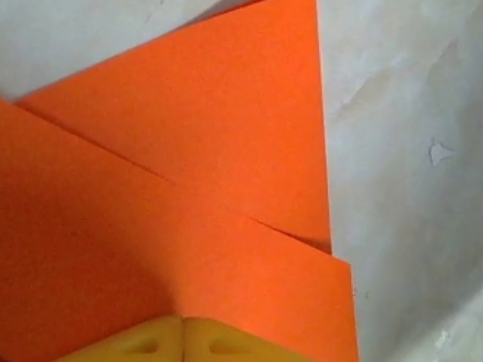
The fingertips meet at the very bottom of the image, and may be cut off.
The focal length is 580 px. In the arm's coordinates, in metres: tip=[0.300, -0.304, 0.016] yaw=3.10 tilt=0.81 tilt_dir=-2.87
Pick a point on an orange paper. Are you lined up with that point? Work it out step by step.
Orange paper: pixel (211, 106)
Going straight down, the gripper lands at: (174, 342)
Gap right in the picture ≈ 0.006 m
Gap up in the picture ≈ 0.039 m
Picture right, in the arm's axes = (cos(yaw), sin(yaw)) = (cos(3.10), sin(3.10)) = (-0.999, 0.042)
Picture up, in the arm's axes = (-sin(yaw), cos(yaw)) = (-0.042, -0.999)
Move = gap right × picture right + gap up × picture up = 0.006 × (-0.999, 0.042) + 0.039 × (-0.042, -0.999) = (-0.008, -0.039) m
Goal = tip + move = (0.300, -0.304) + (-0.008, -0.039) = (0.292, -0.343) m
Length of the move = √((-0.008)² + (-0.039)²) = 0.040 m
Lined up (within 0.02 m)? 0.040 ≥ 0.02, so no
